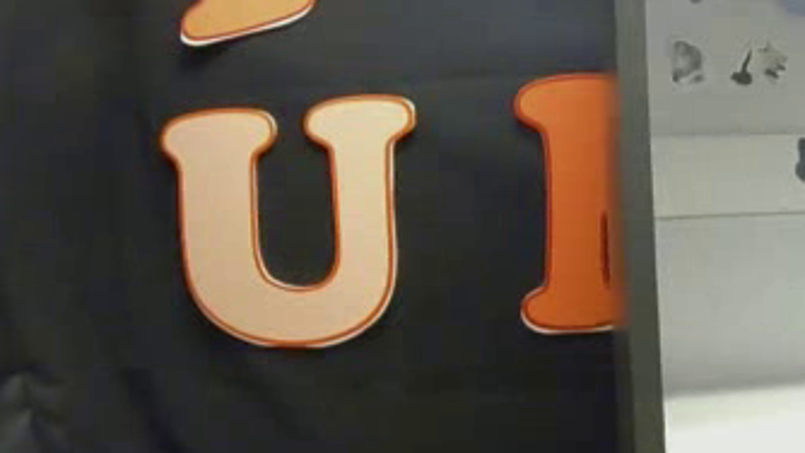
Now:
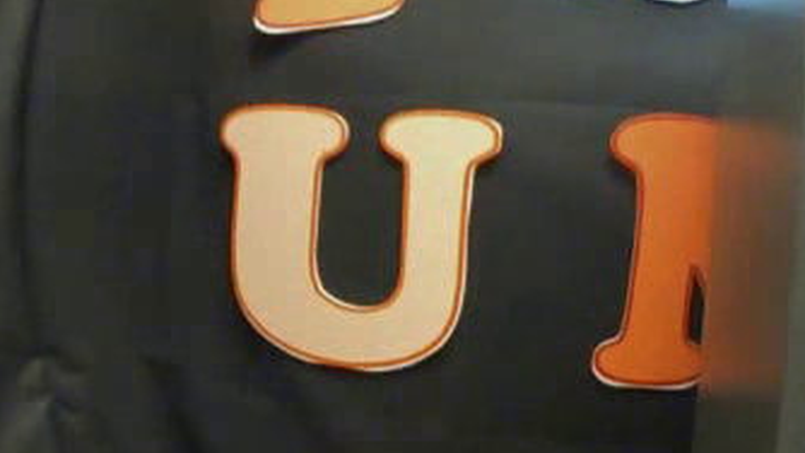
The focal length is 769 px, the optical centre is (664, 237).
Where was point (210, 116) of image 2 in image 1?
[149, 128]
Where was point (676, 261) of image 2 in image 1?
[587, 210]
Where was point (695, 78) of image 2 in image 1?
[588, 39]
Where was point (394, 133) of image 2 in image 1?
[317, 122]
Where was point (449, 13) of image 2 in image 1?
[357, 8]
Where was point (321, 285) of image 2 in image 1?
[267, 271]
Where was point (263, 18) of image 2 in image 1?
[188, 32]
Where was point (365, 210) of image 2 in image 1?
[298, 197]
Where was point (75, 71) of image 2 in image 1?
[24, 100]
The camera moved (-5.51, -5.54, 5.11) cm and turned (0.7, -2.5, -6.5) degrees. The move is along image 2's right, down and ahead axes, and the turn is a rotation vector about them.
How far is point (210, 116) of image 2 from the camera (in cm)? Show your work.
Match in image 1: (149, 128)
Lens distortion: too large to triangulate
Estimated depth ~ 77.4 cm
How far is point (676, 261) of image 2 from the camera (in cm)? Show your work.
Match in image 1: (587, 210)
Lens distortion: small
With the camera's turn undone = (587, 210) rotated by (-0.7, 2.5, 6.5) degrees = (624, 213)
Parallax in x = 624 - 676 = -52 px
Pixels from centre = 624 - 664 = -40 px
Depth = (focal length * move right - pixels from centre * move ahead) / parallax = (769 * (-5.51) - (-40) * 5.11) / (-52) = (-4237.19 - (-204.4)) / (-52) = -4032.79 / (-52) = 77.6 cm
